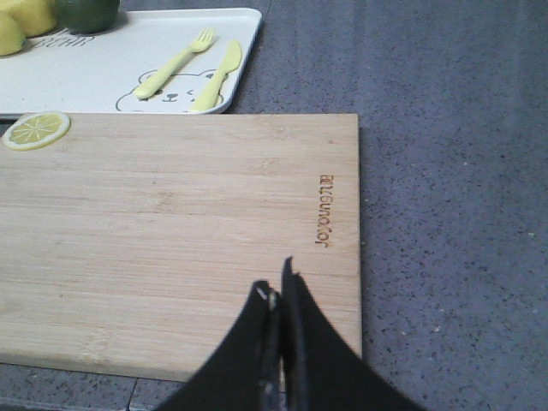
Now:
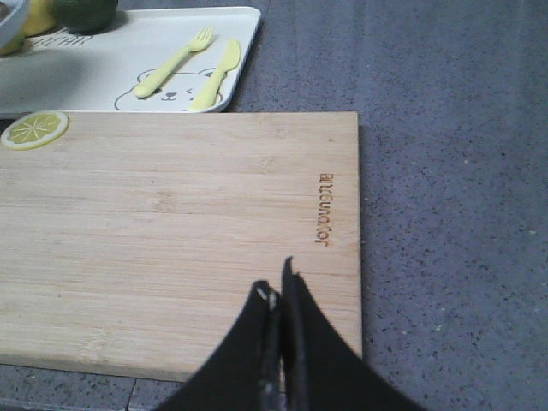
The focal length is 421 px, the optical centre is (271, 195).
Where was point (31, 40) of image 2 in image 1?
[32, 41]
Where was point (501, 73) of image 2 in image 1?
[500, 75]
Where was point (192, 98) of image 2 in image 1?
[193, 100]
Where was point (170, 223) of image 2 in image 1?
[171, 224]
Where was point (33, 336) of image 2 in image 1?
[35, 336]
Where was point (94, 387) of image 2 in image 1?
[95, 386]
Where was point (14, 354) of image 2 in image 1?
[16, 354]
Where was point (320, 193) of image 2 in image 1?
[321, 194]
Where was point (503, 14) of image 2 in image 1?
[503, 16]
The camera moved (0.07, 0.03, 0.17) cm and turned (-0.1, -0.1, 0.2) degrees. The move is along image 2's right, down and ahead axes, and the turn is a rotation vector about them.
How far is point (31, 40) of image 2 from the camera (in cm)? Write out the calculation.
In image 1: (32, 41)
Lens distortion: small
With the camera's turn undone = (32, 41) rotated by (0.1, 0.1, -0.2) degrees = (32, 41)
Disparity in x = 32 - 31 = 1 px, too small to triangulate
Estimated depth ≈ 58.8 cm
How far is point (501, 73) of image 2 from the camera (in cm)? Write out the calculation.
In image 1: (500, 75)
Lens distortion: small
With the camera's turn undone = (500, 75) rotated by (0.1, 0.1, -0.2) degrees = (501, 73)
Disparity in x = 501 - 501 = 0 px, too small to triangulate
Estimated depth ≈ 43.3 cm
